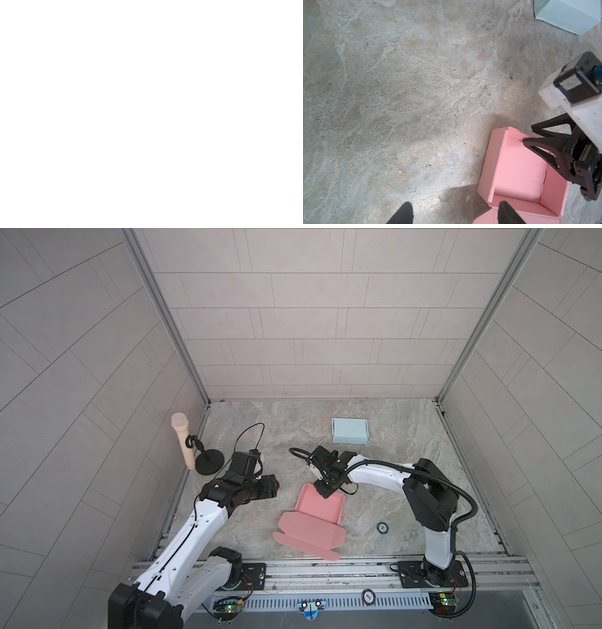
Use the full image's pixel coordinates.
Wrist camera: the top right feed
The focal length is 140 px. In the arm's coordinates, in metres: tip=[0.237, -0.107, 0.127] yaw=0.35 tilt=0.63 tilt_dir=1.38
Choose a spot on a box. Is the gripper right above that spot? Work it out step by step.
Box: at (520, 168)
Spot straight below the gripper: (424, 170)
Gap right in the image ≈ 0.180 m
Gap up in the image ≈ -0.011 m
Image right, in the arm's axes = (cos(yaw), sin(yaw)) = (cos(0.35), sin(0.35)) = (0.939, 0.343)
Image up, in the arm's axes = (-sin(yaw), cos(yaw)) = (-0.343, 0.939)
Move = gap right × image right + gap up × image up = 0.180 × (0.939, 0.343) + (-0.011) × (-0.343, 0.939) = (0.173, 0.051) m
Goal = tip + move = (0.237, -0.107) + (0.173, 0.051) = (0.410, -0.056) m
Distance to move = √(0.173² + 0.051²) = 0.180 m
Lined up (within 0.02 m)? 0.180 ≥ 0.02, so no
